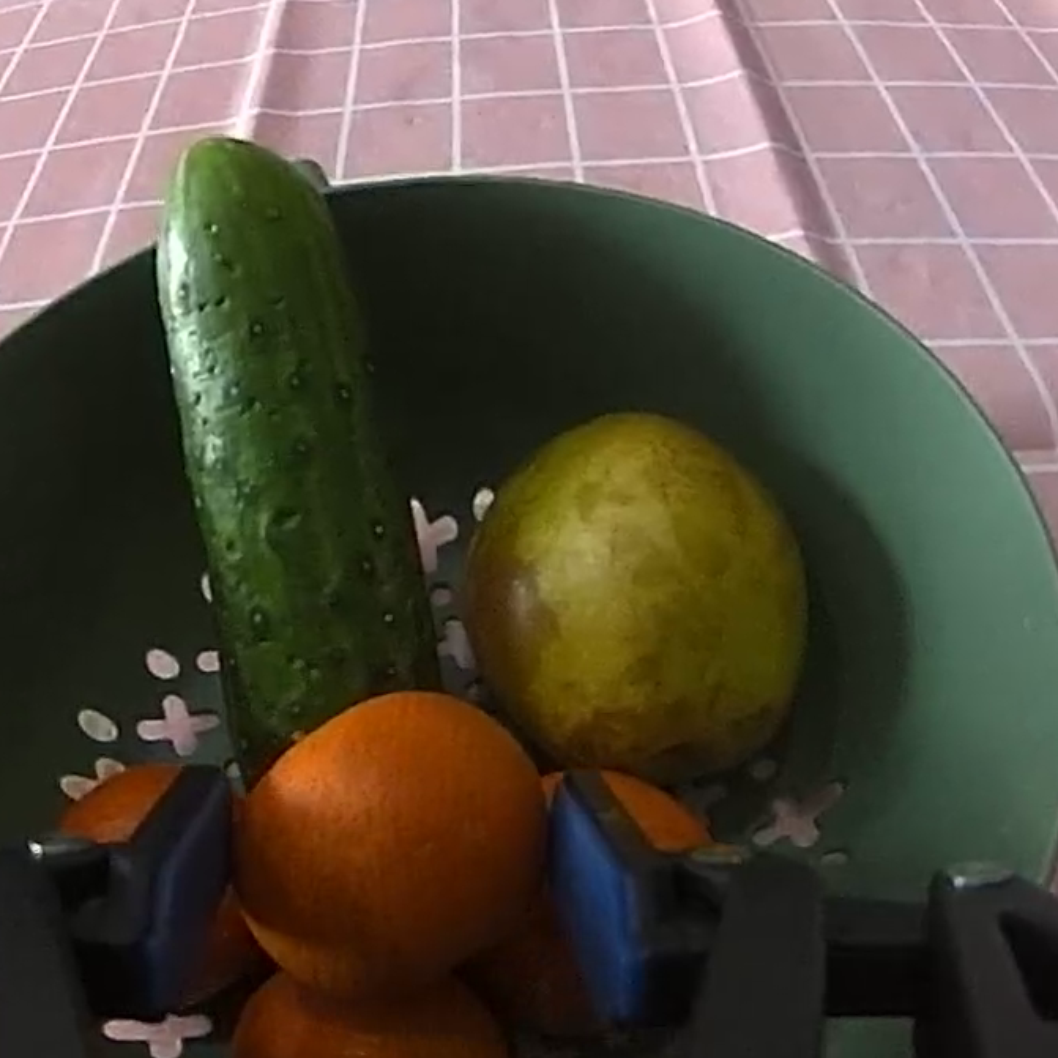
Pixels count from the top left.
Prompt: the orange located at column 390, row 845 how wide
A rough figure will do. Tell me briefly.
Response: 0.04 m wide.

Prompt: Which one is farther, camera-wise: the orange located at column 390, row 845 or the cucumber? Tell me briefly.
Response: The cucumber is further.

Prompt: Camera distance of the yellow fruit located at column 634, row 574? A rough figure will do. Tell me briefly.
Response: About 0.19 m from the camera.

